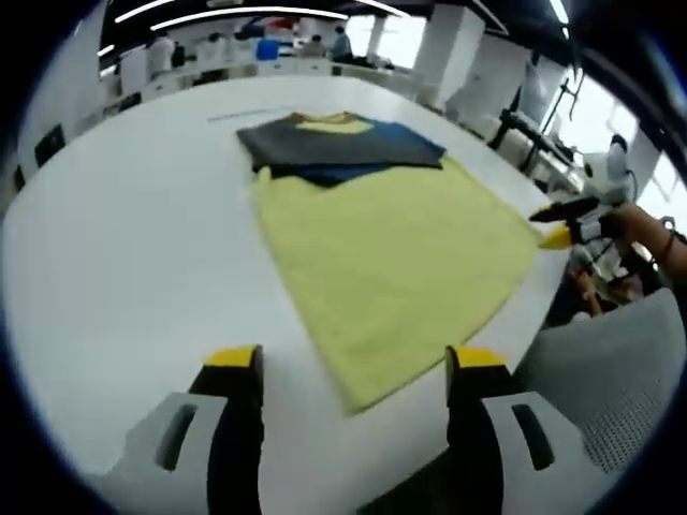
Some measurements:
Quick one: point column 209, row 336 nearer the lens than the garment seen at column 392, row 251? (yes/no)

Yes

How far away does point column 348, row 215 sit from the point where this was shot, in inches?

Approximately 8.4 in.

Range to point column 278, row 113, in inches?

It's 15.0 in away.

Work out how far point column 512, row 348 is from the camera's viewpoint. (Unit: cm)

Roughly 15.1 cm.

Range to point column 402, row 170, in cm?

Estimated at 30.0 cm.

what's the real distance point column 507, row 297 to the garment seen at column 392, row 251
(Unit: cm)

Somewhere around 13.0 cm.

